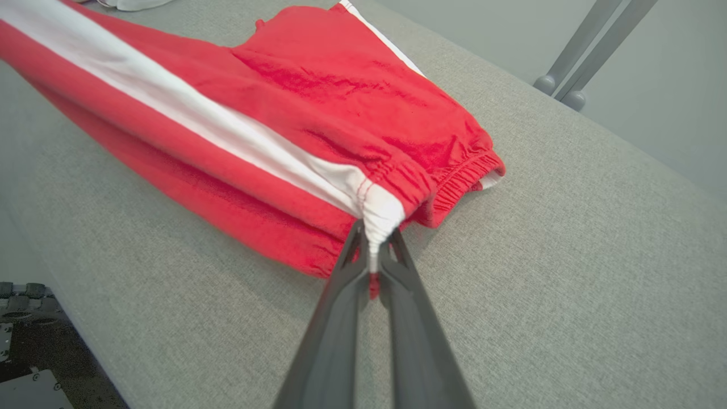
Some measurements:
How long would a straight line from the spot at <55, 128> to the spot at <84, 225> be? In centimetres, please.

11.7

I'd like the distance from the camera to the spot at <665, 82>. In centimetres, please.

46.3

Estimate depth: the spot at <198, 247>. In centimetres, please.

20.1

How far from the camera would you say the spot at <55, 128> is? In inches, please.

9.7

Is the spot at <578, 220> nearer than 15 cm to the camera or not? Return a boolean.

False

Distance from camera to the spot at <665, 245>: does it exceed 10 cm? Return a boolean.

True

